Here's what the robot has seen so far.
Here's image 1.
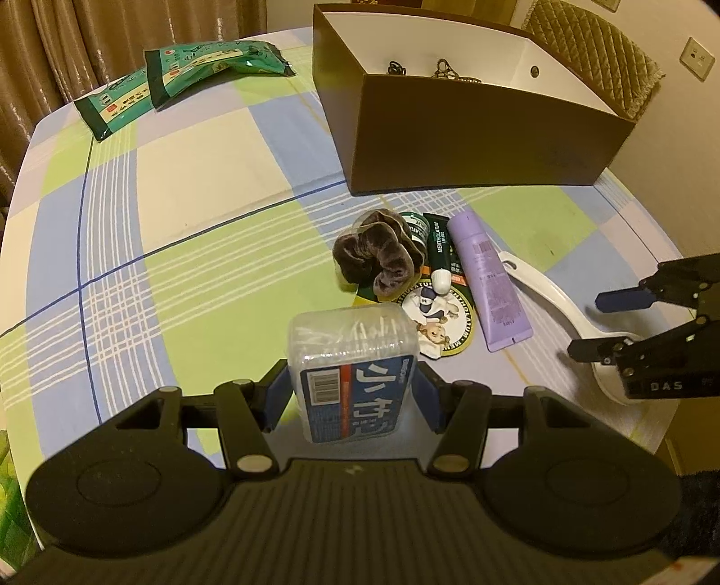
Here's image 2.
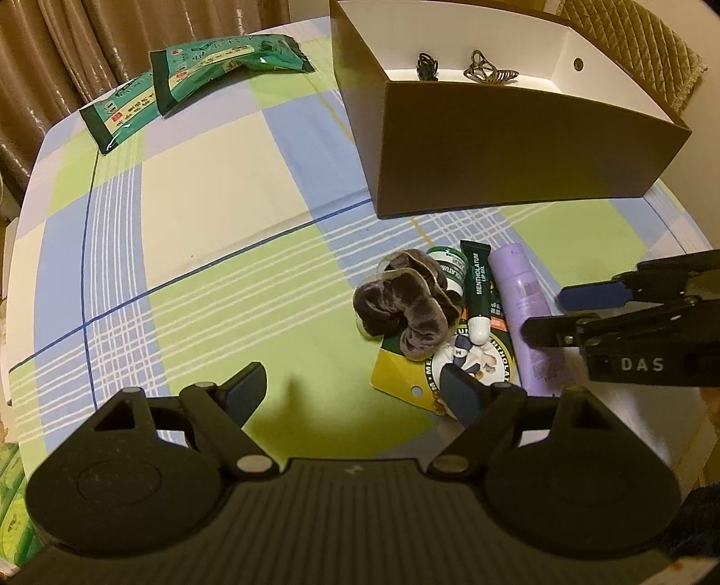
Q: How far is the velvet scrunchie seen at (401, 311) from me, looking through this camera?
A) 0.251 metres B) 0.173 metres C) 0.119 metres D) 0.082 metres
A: B
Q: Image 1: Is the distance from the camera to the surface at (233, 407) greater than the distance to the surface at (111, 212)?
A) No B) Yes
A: A
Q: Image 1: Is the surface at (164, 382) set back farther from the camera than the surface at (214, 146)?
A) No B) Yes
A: A
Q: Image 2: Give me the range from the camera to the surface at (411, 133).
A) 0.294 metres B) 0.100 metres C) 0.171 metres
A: C
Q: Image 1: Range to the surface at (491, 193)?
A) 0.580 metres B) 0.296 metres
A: B
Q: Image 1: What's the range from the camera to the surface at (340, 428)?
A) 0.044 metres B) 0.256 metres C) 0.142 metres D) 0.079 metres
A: C
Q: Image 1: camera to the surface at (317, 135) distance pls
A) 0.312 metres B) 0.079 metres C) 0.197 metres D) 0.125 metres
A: A
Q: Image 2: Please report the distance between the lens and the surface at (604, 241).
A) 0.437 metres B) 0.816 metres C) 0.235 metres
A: C
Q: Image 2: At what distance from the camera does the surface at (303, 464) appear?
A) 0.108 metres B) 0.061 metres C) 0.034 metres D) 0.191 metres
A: B
